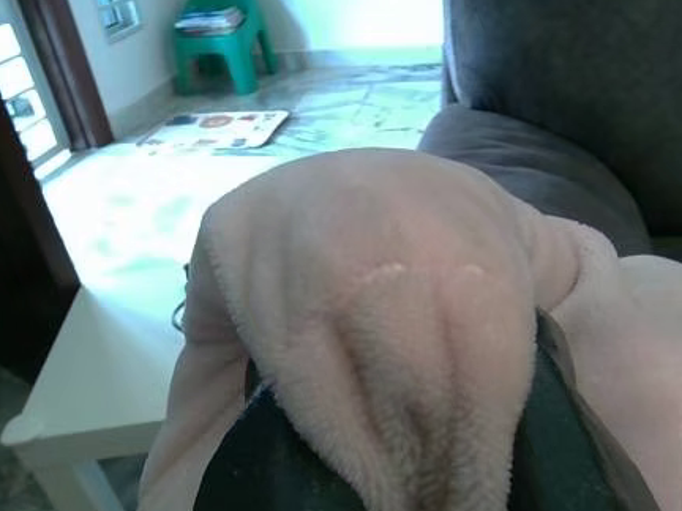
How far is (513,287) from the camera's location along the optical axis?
0.06 metres

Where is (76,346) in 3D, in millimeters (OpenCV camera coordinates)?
(-350, 120, 848)

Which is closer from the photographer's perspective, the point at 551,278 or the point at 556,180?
the point at 551,278

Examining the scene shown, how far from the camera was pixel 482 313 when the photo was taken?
0.197ft

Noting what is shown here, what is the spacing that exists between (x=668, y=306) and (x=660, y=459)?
0.04 meters

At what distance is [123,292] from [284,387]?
0.94 m

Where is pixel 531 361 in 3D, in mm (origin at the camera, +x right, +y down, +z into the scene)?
(19, 11, 62)

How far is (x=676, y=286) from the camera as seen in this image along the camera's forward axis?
0.405ft

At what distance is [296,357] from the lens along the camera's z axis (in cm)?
6.1

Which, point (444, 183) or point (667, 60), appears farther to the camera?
point (667, 60)

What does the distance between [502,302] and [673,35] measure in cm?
79.0

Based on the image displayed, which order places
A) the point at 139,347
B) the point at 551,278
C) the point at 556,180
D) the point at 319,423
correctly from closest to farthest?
1. the point at 319,423
2. the point at 551,278
3. the point at 556,180
4. the point at 139,347

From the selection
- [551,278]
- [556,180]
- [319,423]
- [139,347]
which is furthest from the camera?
[139,347]

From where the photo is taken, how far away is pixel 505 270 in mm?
65

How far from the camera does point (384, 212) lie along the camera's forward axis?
6.7 cm

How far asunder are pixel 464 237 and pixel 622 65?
76.5 cm

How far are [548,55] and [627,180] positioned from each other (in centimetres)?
17.7

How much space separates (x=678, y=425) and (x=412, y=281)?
2.15 inches

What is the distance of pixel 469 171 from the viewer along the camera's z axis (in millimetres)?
84

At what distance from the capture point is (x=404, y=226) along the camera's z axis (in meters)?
0.07

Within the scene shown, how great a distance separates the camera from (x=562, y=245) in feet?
0.36

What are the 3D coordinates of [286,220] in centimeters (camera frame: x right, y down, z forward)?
(-0.6, -0.4, 7.3)

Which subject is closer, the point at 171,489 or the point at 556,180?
the point at 171,489
